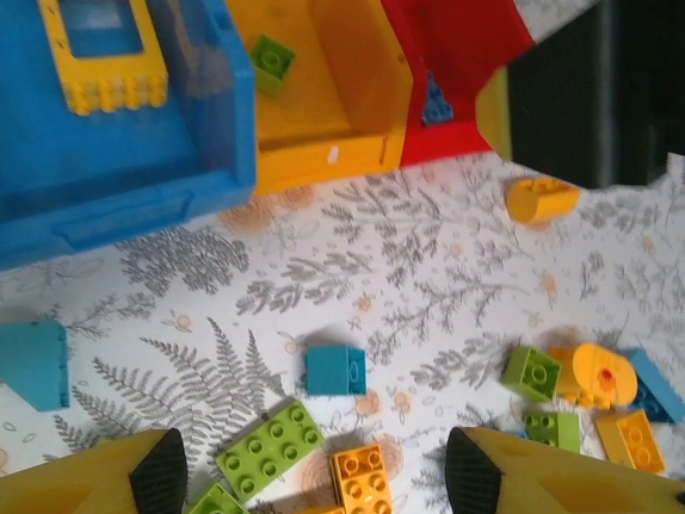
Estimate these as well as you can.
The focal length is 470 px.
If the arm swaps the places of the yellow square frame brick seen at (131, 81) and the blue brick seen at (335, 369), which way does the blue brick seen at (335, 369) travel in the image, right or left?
Left.
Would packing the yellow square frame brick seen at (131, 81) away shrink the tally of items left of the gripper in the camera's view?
Yes.
